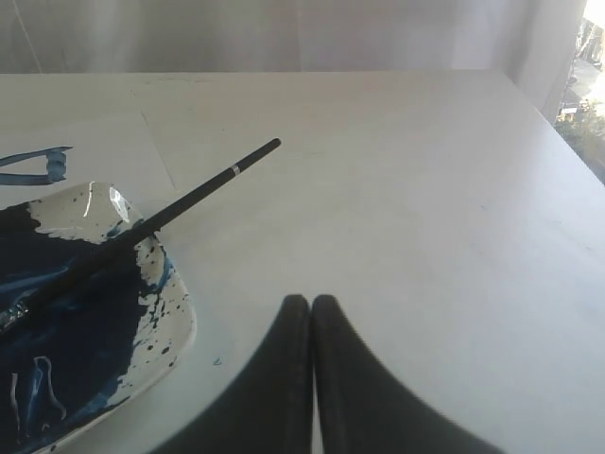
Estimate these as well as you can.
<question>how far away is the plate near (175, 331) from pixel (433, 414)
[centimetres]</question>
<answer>25.7</answer>
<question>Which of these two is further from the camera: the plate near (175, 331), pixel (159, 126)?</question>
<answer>pixel (159, 126)</answer>
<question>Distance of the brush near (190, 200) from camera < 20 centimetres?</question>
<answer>no</answer>
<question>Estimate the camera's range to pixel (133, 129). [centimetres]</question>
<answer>56.1</answer>
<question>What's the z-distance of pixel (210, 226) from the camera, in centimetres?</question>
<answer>40.7</answer>
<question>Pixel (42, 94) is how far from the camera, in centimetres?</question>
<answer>65.6</answer>
